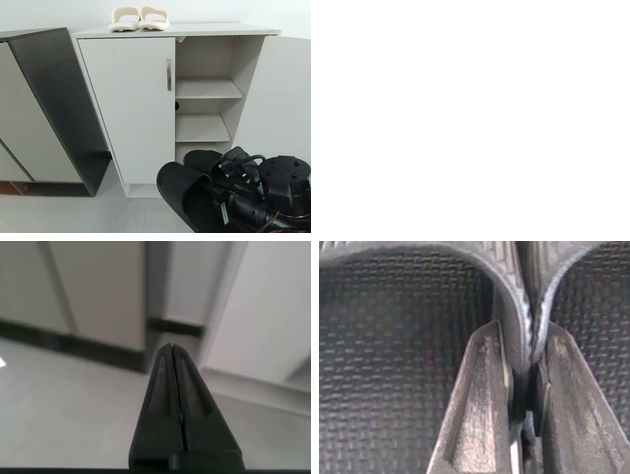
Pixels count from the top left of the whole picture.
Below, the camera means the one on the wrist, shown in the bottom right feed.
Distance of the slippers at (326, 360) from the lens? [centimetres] approx. 15.6 cm
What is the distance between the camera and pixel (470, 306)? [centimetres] approx. 15.6 cm
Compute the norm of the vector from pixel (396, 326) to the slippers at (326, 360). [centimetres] approx. 2.7 cm
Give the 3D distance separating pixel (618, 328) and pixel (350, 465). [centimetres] approx. 10.2 cm
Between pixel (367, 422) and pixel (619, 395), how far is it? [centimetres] approx. 8.5 cm
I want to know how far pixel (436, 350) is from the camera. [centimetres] approx. 15.5 cm
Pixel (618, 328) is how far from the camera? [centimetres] approx. 15.8 cm
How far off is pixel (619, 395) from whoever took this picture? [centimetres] approx. 15.0 cm
